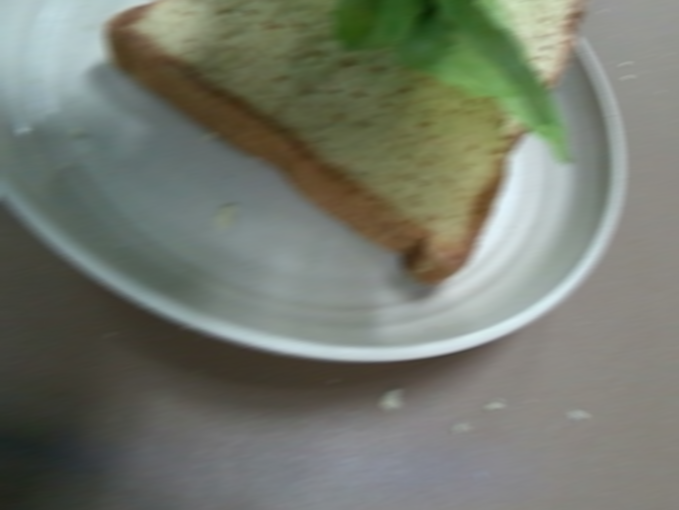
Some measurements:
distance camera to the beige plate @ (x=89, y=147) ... 0.149 m
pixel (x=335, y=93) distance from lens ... 0.159 m
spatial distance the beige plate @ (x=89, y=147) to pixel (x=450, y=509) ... 0.130 m
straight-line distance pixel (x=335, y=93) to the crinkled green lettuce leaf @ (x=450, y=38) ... 0.040 m
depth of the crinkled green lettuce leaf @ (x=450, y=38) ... 0.130 m
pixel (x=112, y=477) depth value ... 0.121 m
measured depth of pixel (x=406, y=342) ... 0.134 m
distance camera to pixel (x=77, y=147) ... 0.147 m
